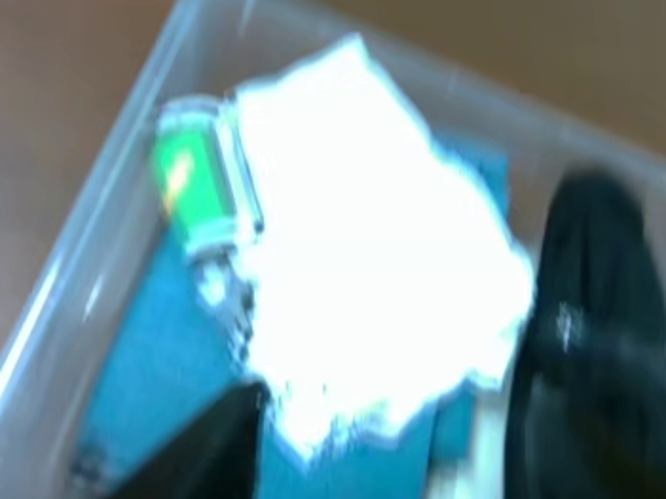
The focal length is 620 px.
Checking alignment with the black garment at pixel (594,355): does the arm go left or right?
right
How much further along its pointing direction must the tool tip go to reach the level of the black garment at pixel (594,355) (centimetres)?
19.0 cm
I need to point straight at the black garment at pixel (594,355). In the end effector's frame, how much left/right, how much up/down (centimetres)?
10.6 cm right; 15.4 cm down
